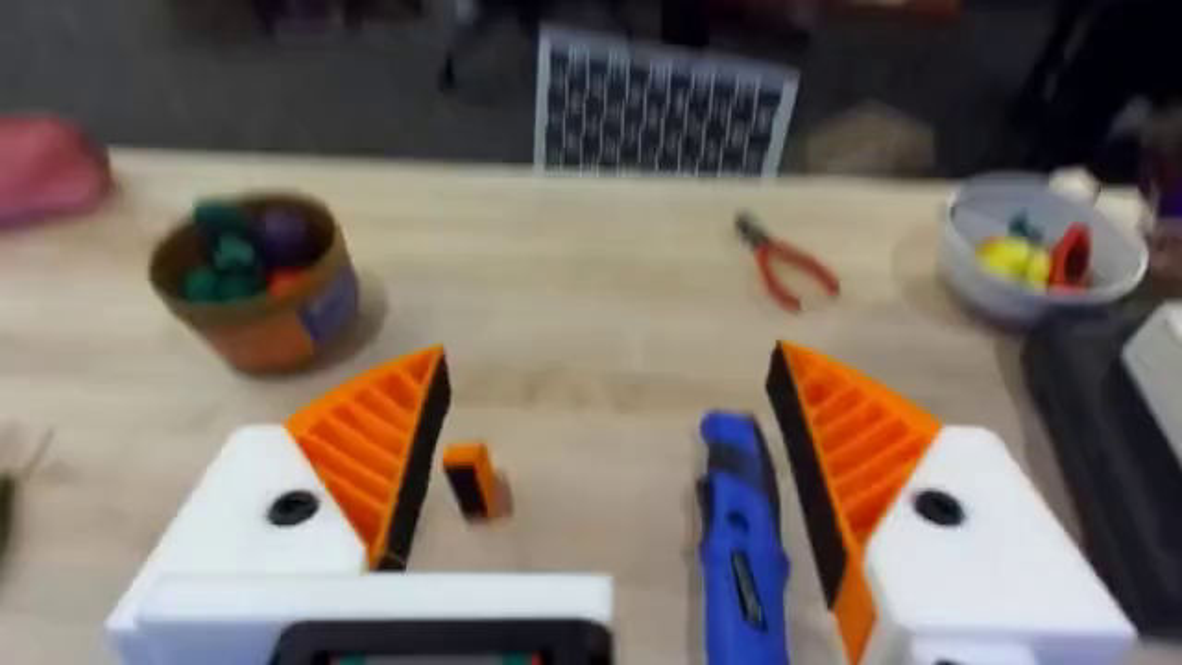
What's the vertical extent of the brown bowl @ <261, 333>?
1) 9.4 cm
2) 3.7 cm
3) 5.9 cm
1) 9.4 cm
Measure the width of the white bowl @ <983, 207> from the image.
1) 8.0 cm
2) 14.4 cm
2) 14.4 cm
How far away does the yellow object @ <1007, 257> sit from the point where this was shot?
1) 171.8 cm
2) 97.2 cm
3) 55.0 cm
3) 55.0 cm
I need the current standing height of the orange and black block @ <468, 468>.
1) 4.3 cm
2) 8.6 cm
2) 8.6 cm
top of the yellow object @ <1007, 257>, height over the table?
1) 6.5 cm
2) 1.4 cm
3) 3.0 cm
1) 6.5 cm
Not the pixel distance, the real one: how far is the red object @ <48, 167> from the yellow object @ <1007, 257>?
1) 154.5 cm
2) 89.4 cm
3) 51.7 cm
2) 89.4 cm
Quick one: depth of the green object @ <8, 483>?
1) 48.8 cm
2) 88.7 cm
1) 48.8 cm
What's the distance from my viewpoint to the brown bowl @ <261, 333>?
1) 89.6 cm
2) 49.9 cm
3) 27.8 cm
2) 49.9 cm
